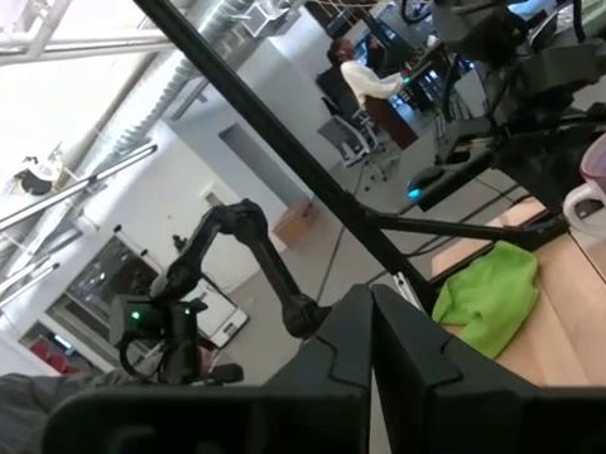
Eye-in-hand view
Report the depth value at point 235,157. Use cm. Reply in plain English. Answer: In camera coordinates, point 235,157 has a depth of 556 cm.
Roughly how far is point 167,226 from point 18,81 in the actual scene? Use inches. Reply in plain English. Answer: Point 167,226 and point 18,81 are 92 in apart.
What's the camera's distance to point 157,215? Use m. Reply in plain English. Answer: The camera sees point 157,215 at a depth of 5.37 m.
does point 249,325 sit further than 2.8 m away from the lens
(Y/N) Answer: Y.
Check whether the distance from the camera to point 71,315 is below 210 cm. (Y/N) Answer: N.
